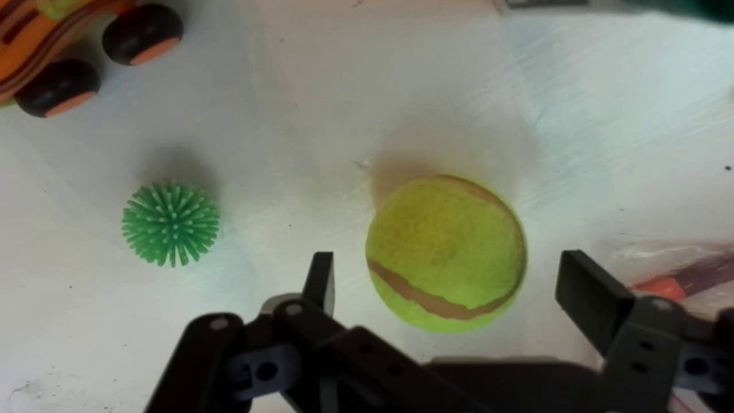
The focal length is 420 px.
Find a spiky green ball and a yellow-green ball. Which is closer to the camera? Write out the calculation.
Spiky green ball: pixel (169, 214), depth ≈ 17.5 cm
Yellow-green ball: pixel (444, 248), depth ≈ 13.8 cm
Comparison: 13.8 < 17.5
Closer to the camera: yellow-green ball
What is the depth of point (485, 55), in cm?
16.3
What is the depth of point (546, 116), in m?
0.172
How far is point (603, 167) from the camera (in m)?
0.180
